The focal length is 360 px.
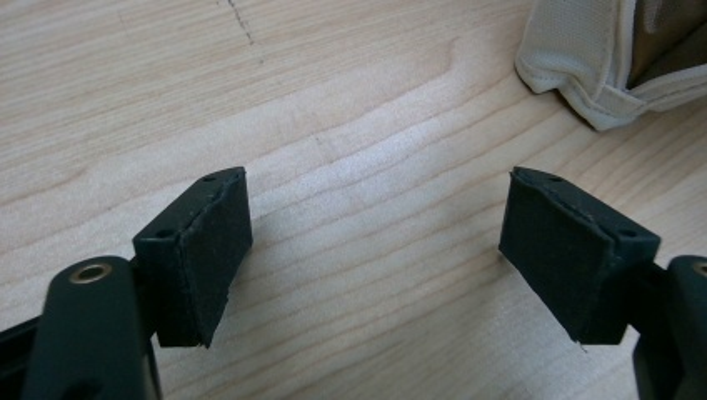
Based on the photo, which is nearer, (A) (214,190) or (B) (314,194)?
(A) (214,190)

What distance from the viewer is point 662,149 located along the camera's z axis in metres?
0.123

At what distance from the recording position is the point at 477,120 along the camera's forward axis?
0.405 ft

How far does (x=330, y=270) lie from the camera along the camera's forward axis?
0.331 feet

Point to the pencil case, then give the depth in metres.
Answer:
[584,64], 0.112 metres

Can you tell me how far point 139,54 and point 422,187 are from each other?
10.9cm

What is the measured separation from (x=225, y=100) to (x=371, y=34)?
60mm

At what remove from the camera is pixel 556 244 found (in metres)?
0.075

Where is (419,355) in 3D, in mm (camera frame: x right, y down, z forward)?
(17, 40, 93)

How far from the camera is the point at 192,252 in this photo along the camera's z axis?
0.064 m

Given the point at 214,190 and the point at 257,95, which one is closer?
the point at 214,190

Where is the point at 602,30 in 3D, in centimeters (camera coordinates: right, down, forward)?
(7.1, -4.8, 10.2)

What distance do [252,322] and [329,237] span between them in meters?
0.031

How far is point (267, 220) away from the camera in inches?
4.15

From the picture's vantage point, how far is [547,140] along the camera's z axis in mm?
122

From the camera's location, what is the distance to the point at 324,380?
9.0 centimetres

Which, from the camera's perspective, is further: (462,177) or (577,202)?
(462,177)

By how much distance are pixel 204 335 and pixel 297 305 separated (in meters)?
0.032
